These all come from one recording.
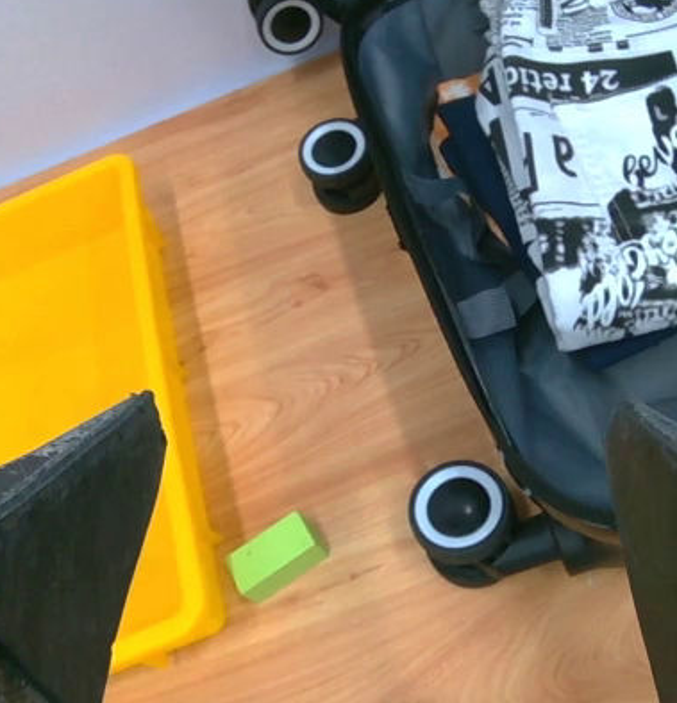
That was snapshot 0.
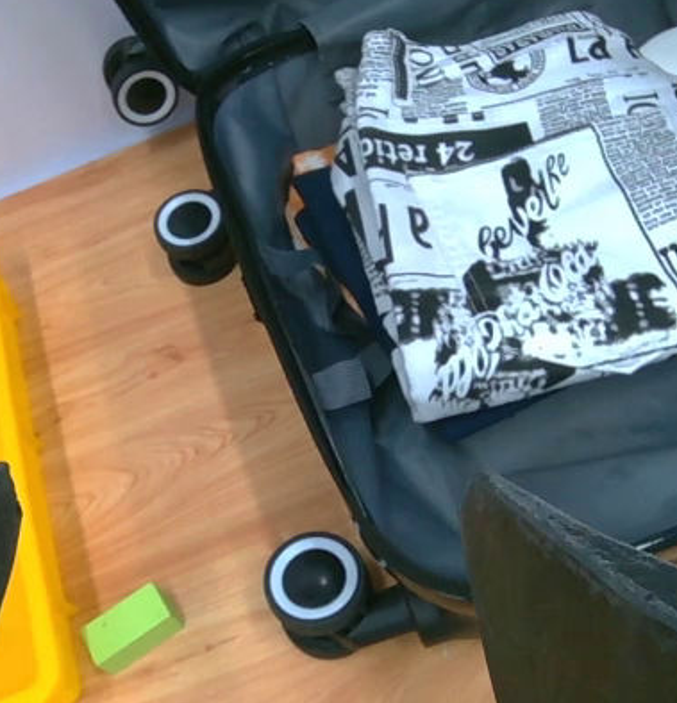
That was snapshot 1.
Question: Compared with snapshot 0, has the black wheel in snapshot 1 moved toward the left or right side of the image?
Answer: left

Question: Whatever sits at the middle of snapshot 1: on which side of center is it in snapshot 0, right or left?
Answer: right

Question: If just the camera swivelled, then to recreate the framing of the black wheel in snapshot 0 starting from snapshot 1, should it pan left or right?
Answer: left

